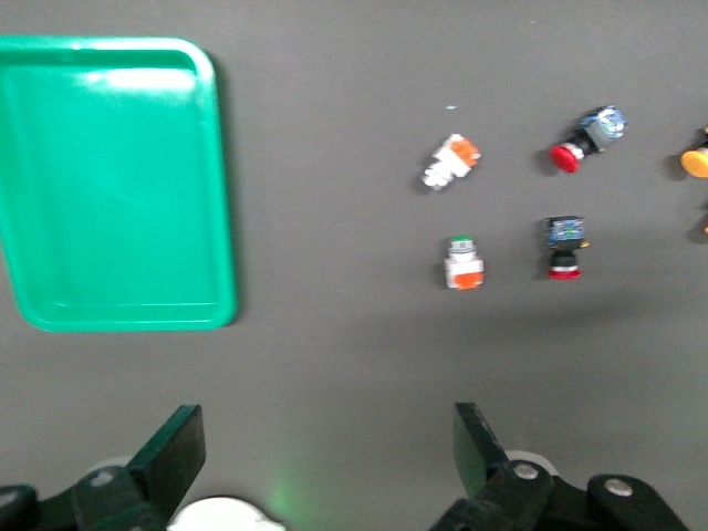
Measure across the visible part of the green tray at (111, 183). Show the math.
Real size: about 33.6 cm
Opposite edges: (119, 38), (119, 331)
Size in the image = 331 - 38 = 293 px
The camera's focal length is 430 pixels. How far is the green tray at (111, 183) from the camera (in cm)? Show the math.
Distance = focal length * real size / size in the image = 430 * 33.6 / 293 = 49.3 cm
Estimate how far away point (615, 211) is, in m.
0.53
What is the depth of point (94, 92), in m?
0.48
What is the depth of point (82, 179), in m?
0.51
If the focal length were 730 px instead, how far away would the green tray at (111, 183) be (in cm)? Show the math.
Distance = focal length * real size / size in the image = 730 * 33.6 / 293 = 83.7 cm
